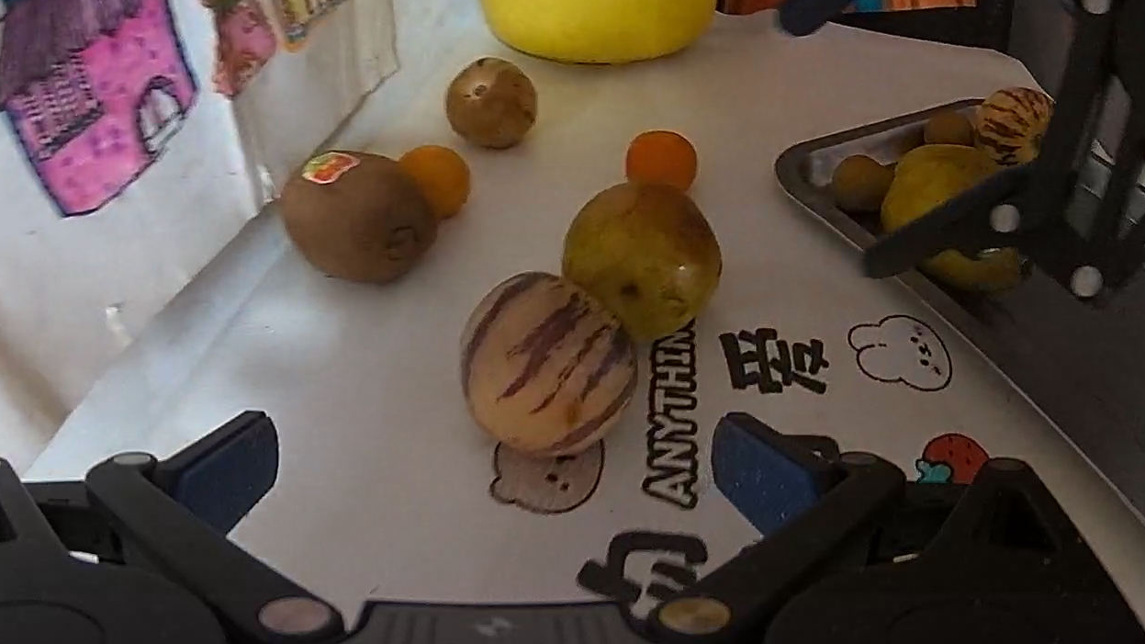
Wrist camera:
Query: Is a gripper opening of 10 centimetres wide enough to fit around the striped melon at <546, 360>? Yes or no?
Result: yes
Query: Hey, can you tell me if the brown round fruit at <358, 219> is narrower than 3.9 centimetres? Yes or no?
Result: no
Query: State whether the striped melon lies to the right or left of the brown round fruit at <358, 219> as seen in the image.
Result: right
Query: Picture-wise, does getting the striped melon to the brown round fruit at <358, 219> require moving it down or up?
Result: up
